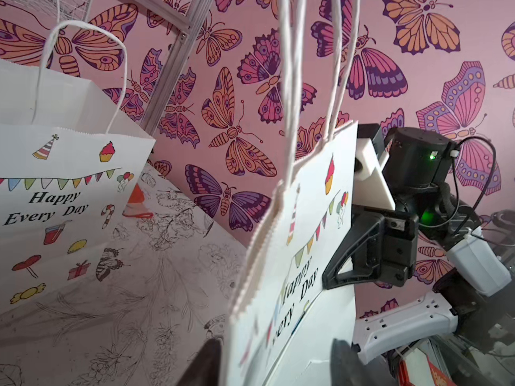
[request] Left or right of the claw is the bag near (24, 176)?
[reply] Left
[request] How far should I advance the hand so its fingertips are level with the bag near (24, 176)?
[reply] 0.183 metres
